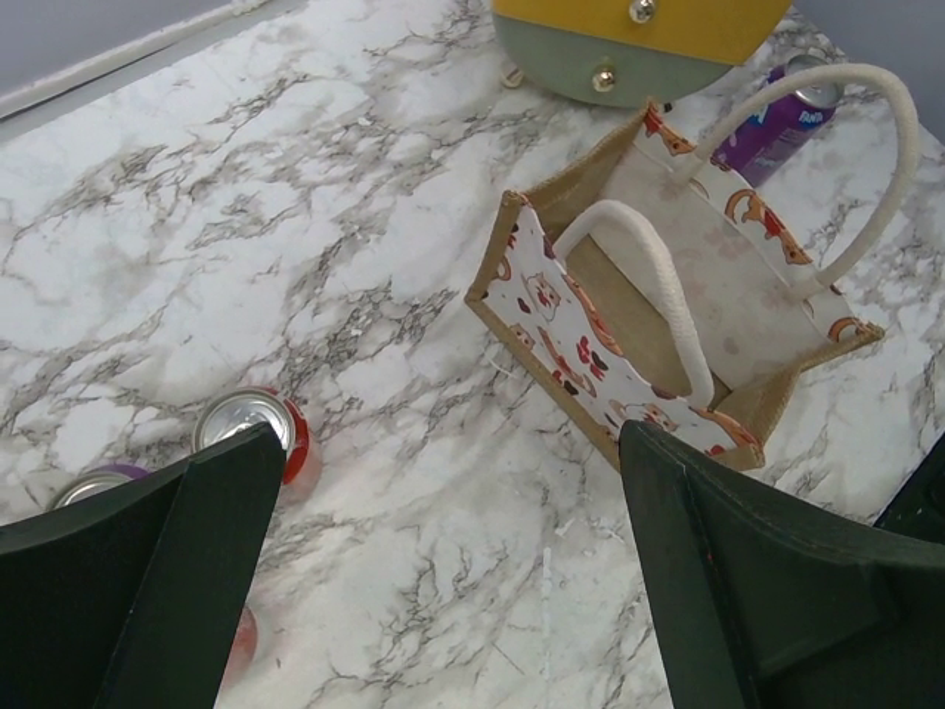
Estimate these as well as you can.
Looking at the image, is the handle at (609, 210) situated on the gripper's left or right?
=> Right
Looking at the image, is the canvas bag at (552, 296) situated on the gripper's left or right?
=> Right
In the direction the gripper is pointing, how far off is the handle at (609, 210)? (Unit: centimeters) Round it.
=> Approx. 14cm
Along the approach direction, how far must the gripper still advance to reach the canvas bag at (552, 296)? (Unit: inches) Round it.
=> Approx. 7in
